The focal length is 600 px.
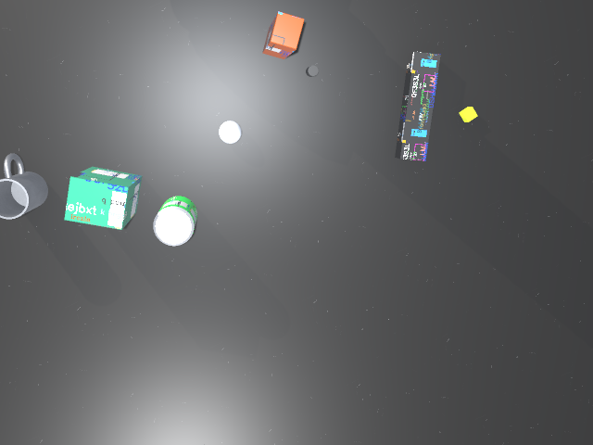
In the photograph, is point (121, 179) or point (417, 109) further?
point (417, 109)

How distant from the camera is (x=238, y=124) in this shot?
1.056m

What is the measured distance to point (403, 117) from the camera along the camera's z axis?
1.086 metres

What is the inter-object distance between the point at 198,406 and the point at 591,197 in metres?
0.859

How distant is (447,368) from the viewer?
121.5 centimetres

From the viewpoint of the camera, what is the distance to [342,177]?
3.664ft

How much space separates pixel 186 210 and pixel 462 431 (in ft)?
2.405

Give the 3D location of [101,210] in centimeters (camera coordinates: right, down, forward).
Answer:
(-30.1, -1.8, 92.4)

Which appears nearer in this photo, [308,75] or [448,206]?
[308,75]

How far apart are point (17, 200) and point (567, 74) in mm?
1022

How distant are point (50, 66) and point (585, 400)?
1.219 meters

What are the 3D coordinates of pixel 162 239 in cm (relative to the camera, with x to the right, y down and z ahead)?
(-21.8, 2.8, 97.8)

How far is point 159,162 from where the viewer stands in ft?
3.523

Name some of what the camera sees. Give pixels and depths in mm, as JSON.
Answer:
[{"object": "box", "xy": [283, 35], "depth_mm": 868}, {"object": "ball", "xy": [230, 132], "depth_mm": 1039}, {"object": "can", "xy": [175, 221], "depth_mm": 975}]

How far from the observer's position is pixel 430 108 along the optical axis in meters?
1.075

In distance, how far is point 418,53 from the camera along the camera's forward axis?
1054mm

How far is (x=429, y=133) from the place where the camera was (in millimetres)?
1083
